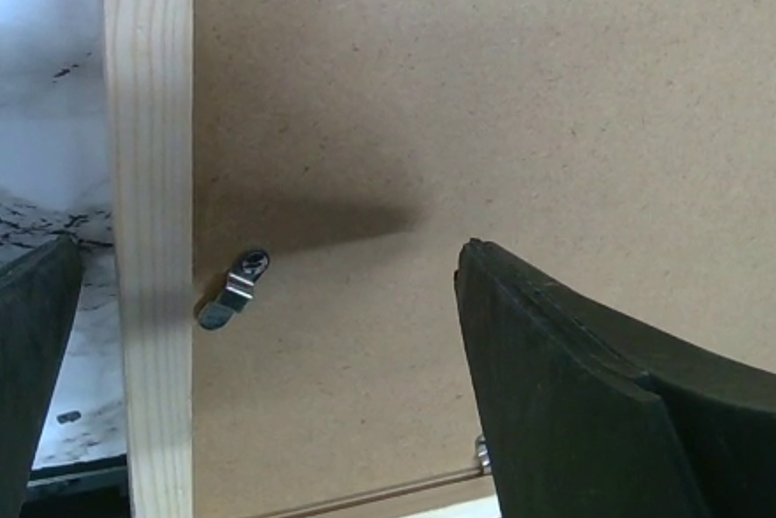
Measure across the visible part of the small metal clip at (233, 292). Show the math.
True span ≈ 2.4 cm
Edges: (206, 328), (265, 251)
Span in pixels = √((265 - 206)² + (328 - 251)²) = 97 px
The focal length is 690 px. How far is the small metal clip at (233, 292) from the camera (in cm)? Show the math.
Distance = focal length · true span / span in pixels = 690 · 2.4 / 97 = 17.1 cm
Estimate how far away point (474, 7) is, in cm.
15.0
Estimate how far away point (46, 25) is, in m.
0.127
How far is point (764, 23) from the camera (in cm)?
17.5
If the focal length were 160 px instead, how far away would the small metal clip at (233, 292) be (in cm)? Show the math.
Distance = focal length · true span / span in pixels = 160 · 2.4 / 97 = 4.0 cm
